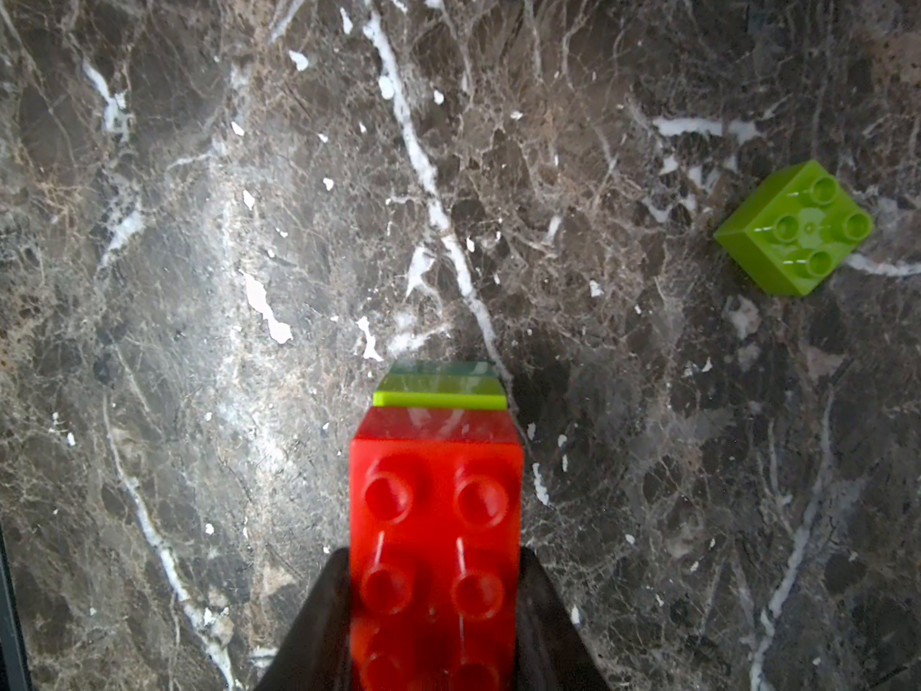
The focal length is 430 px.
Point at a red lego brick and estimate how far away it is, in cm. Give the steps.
Location: (435, 464)
Edges: (350, 548), (518, 552)
Apparent size = √((518 - 350)² + (552 - 548)²) = 168 px
True size ≈ 3.0 cm
Depth = focal length · true size / apparent size = 430 · 3.0 / 168 = 7.7 cm
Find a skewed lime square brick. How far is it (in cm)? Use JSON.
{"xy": [799, 223], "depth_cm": 14.5}
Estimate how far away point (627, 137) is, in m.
0.165
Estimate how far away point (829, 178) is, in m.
0.143
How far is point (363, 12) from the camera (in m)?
0.165
